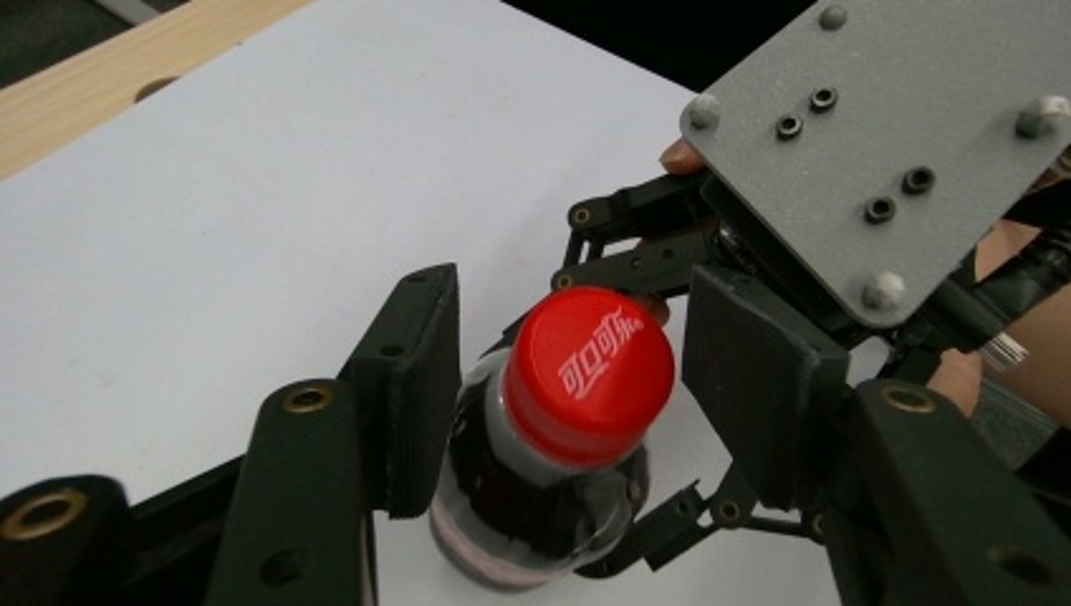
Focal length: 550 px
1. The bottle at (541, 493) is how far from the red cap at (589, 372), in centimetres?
4.0
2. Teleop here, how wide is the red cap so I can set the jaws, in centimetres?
3.0
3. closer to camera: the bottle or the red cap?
red cap
